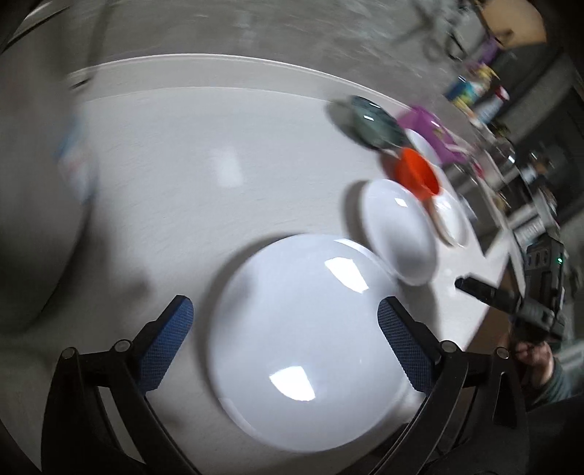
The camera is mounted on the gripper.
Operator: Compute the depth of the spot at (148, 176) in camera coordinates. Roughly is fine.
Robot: 9 in
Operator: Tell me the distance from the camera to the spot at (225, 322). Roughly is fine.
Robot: 7 in
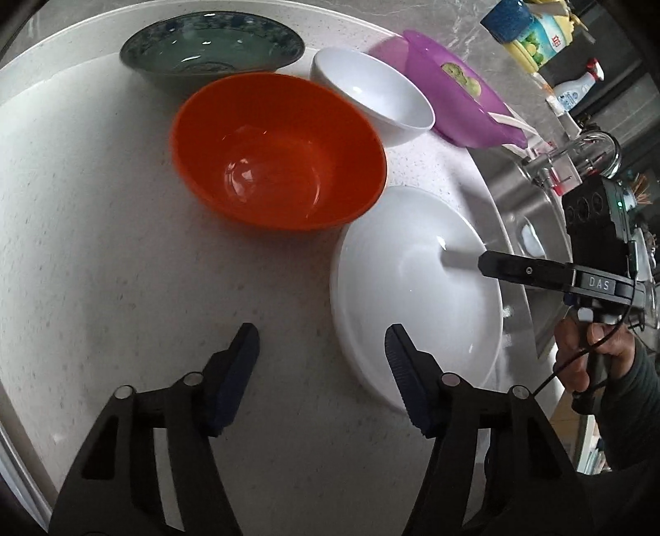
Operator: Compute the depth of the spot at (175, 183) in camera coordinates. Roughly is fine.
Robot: 5 in
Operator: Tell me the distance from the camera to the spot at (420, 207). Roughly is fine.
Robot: 7 in
